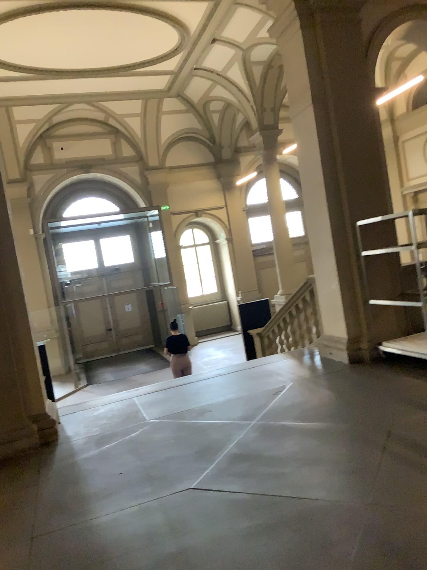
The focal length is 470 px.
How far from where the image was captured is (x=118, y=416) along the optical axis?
497cm

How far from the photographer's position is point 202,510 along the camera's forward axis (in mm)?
2852

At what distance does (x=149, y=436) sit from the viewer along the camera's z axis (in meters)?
4.24

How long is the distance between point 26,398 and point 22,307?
88cm

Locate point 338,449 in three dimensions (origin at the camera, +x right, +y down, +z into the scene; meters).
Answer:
(0.88, 1.18, 3.37)

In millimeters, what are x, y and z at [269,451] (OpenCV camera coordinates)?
(407, 1253, 3523)

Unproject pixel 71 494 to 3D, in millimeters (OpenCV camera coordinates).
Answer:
(-1012, 1490, 3350)

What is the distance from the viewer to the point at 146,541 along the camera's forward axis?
8.63 feet

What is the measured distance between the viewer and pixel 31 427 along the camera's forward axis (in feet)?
14.5

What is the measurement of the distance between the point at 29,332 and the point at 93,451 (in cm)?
141

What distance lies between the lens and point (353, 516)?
255 centimetres

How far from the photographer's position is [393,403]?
406 centimetres

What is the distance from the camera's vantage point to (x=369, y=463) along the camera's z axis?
310 cm

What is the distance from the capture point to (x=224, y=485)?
311 centimetres
